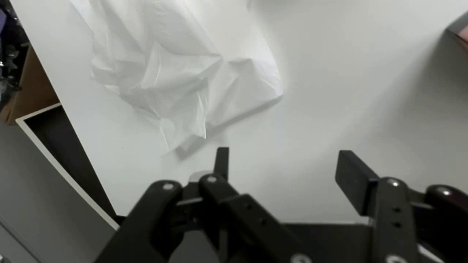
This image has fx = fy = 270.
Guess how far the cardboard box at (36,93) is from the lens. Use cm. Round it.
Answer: 99 centimetres
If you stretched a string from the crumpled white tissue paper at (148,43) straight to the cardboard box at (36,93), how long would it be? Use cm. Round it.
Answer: 90 centimetres
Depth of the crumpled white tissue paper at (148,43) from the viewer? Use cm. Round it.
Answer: 33 centimetres
